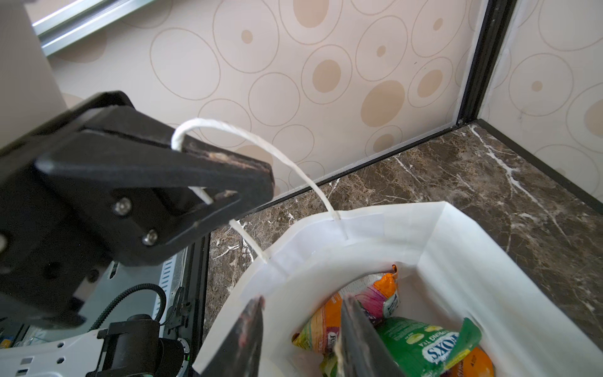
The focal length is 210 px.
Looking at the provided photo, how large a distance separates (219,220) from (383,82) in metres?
0.47

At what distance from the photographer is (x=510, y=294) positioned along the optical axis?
0.14 metres

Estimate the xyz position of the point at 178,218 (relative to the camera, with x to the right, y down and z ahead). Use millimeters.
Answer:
(-68, 17, 117)

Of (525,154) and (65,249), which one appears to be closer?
(65,249)

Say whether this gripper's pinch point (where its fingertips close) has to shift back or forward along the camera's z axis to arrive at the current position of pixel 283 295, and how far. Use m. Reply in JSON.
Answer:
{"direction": "forward", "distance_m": 0.108}

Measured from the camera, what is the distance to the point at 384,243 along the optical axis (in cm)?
20.4

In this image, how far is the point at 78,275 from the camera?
92 mm

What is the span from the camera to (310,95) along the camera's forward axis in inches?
17.21

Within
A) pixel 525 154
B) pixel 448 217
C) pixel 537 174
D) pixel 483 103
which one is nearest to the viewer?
pixel 448 217

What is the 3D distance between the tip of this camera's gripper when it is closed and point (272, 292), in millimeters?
103

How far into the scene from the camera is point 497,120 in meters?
0.48

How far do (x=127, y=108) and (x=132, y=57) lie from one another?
1.070ft

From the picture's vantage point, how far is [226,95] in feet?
1.31

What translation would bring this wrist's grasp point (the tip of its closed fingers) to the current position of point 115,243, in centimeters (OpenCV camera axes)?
(-8.7, -2.5, 0.6)

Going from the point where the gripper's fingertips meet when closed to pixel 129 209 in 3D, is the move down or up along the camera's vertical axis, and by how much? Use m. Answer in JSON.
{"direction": "up", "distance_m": 0.041}

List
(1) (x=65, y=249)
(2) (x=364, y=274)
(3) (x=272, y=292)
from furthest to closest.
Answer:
(2) (x=364, y=274), (3) (x=272, y=292), (1) (x=65, y=249)

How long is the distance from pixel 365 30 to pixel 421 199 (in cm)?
32.0

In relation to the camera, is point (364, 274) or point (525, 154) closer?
point (364, 274)

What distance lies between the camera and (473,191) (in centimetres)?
40.8

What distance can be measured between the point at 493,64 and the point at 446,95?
9.3 cm

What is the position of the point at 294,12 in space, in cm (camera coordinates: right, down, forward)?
(-1.1, -26.1, 33.7)

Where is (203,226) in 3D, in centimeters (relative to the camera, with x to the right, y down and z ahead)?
(-5.1, 1.9, 10.9)

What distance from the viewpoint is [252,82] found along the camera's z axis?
395 mm

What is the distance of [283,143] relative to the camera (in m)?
0.50

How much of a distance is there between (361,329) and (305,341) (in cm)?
22.1

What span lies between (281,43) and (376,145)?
0.34 m

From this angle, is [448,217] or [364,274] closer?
[448,217]
